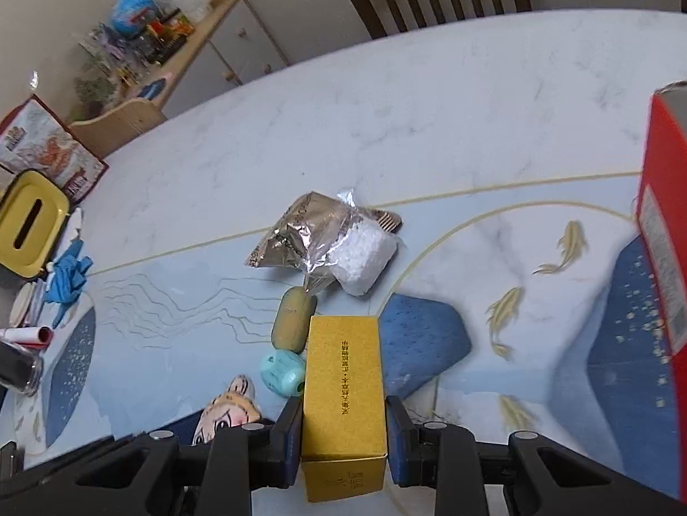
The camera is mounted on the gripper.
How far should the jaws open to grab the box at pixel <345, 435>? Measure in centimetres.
2.6
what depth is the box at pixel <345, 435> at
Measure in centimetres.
12.6
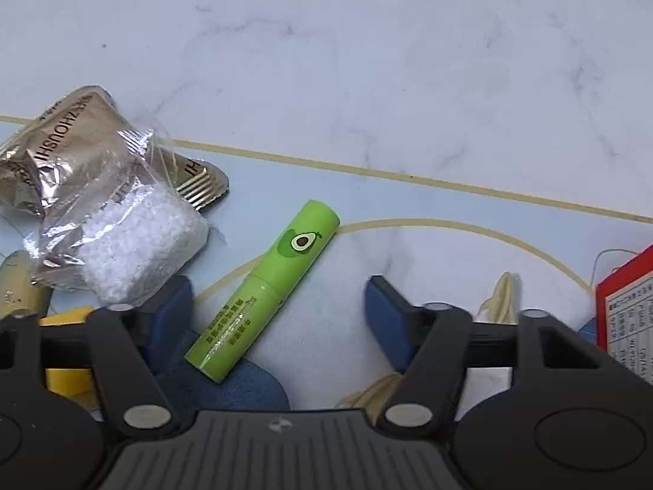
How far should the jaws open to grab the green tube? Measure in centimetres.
1.7
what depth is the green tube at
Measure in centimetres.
15.9
